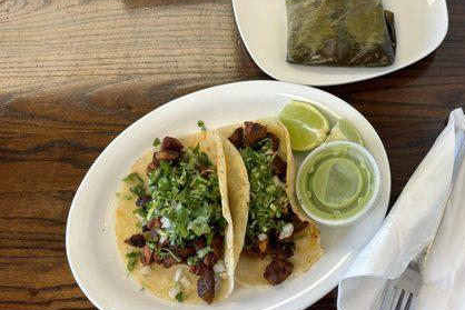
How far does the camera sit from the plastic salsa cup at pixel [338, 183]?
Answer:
Roughly 54.7 cm
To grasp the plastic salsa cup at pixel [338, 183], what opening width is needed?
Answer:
Roughly 6.7 cm
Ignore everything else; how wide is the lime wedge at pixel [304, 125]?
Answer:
Roughly 3.1 cm
